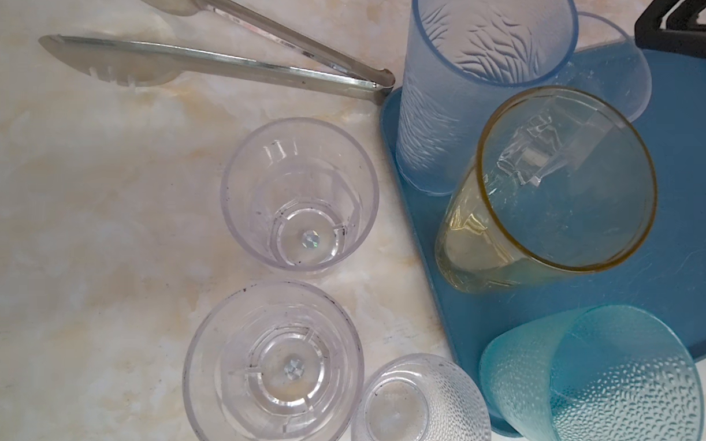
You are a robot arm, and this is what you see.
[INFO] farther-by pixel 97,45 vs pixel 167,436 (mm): 74
